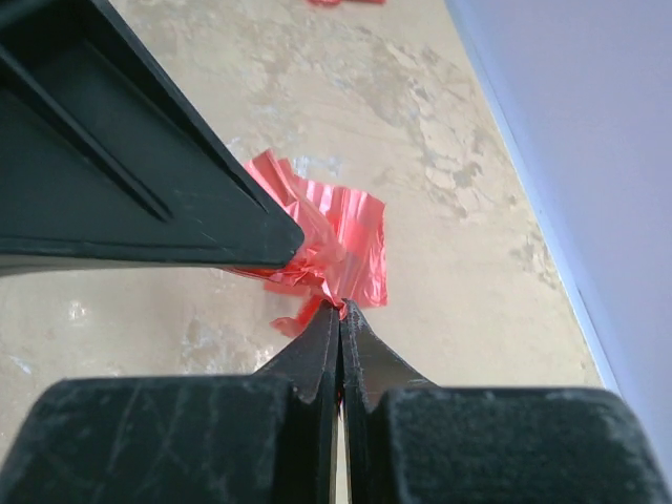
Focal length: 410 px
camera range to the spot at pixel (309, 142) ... 484 mm
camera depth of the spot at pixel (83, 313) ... 379 mm
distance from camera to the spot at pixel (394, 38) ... 559 mm
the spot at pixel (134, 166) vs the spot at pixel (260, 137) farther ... the spot at pixel (260, 137)
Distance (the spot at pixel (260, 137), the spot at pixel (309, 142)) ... 56 mm
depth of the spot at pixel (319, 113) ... 498 mm
